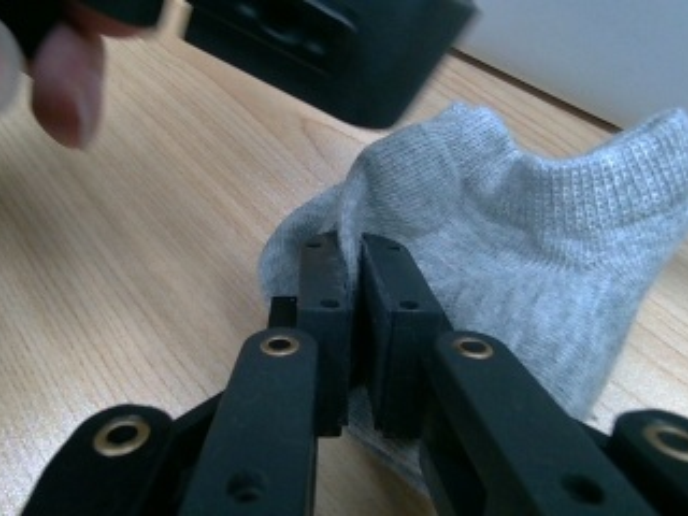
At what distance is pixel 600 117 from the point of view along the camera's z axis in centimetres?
15.8

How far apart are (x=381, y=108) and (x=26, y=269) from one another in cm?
11.1

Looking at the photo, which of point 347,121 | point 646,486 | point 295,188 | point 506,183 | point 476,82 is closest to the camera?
point 646,486

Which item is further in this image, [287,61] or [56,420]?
[56,420]

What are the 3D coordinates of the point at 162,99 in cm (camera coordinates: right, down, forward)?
(-6.7, -5.8, 16.7)

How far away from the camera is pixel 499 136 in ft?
0.341

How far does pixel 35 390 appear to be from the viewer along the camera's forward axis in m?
0.107

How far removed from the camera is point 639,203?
0.314 feet

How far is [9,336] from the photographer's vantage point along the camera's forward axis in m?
0.115

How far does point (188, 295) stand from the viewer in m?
0.123

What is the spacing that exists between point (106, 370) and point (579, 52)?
164mm

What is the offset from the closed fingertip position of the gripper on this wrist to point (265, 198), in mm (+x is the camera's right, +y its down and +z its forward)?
(-25, -25, 29)

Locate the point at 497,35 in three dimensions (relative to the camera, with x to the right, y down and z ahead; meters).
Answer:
(0.052, -0.076, 0.164)

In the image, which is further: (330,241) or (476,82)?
(476,82)

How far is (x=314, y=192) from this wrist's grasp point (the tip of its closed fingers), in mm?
42

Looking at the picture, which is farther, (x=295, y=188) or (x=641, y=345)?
(x=295, y=188)

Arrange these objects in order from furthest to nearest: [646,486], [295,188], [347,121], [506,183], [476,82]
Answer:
[476,82] → [295,188] → [506,183] → [347,121] → [646,486]

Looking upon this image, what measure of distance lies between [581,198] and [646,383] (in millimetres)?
49

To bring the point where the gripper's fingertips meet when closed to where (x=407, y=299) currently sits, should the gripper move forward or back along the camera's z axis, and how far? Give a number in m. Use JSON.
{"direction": "back", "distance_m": 0.036}

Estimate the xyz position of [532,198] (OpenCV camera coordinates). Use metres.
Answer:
(0.039, -0.012, 0.101)

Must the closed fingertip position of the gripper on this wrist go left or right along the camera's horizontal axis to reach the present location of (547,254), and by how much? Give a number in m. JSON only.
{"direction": "right", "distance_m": 0.041}

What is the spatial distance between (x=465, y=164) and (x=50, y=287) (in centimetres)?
11.2

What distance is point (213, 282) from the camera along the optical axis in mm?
125

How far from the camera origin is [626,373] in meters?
0.115

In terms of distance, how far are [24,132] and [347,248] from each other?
135mm

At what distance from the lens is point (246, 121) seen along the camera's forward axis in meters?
0.161

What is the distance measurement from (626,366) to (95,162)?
163 millimetres
